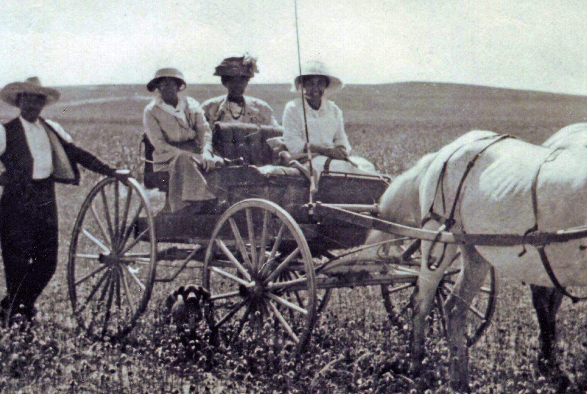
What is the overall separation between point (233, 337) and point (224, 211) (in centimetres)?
109

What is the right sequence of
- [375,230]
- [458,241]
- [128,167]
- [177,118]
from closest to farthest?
[458,241]
[375,230]
[177,118]
[128,167]

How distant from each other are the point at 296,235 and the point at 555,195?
1803mm

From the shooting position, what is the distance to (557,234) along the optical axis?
3.99 metres

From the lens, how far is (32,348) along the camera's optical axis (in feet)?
16.9

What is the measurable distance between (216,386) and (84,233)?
2553mm

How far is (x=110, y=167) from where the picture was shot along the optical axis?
646 cm

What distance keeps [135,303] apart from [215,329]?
3.66 feet

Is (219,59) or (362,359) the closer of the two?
(362,359)

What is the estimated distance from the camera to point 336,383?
4646 mm

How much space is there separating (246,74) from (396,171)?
5.13 meters

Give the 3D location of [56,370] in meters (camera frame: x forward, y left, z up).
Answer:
(5.03, 1.82, -1.34)

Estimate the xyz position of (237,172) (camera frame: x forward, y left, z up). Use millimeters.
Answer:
(5725, 485, 211)

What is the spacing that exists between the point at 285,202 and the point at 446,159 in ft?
4.80

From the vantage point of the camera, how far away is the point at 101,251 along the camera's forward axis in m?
8.20

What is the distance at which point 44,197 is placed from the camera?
6225mm

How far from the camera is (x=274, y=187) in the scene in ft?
18.4

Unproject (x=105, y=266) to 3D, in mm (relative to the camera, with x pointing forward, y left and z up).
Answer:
(6382, 1833, -675)

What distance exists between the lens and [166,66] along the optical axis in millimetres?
6559

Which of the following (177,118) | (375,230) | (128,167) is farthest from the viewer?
(128,167)

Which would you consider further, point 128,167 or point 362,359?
point 128,167

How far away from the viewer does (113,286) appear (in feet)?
20.6

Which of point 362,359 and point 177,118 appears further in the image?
point 177,118
